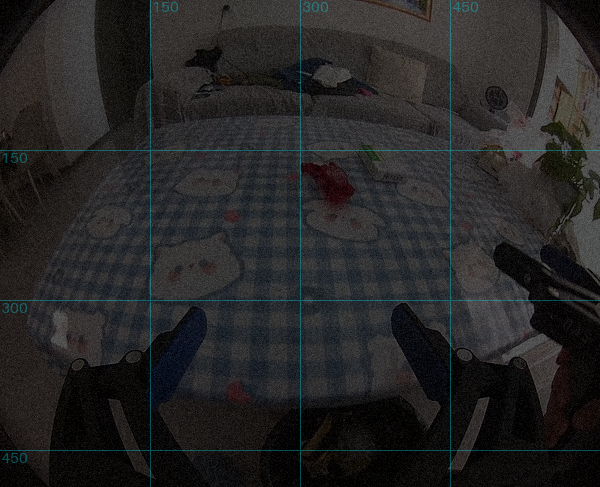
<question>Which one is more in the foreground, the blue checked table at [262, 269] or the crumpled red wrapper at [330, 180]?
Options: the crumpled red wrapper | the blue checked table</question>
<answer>the blue checked table</answer>
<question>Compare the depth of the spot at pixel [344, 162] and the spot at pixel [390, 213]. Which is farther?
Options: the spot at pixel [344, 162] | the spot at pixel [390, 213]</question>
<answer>the spot at pixel [344, 162]</answer>
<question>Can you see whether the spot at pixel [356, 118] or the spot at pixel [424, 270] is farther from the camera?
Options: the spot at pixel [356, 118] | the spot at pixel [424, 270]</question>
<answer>the spot at pixel [356, 118]</answer>
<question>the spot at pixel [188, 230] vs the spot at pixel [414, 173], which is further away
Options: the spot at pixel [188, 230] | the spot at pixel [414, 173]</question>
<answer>the spot at pixel [414, 173]</answer>
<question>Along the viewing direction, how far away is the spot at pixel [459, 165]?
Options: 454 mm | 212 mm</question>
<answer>454 mm</answer>
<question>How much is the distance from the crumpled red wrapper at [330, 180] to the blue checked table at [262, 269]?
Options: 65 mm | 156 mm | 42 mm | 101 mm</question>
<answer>156 mm</answer>
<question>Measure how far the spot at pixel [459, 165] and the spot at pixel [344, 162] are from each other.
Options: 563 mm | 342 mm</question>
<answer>342 mm</answer>
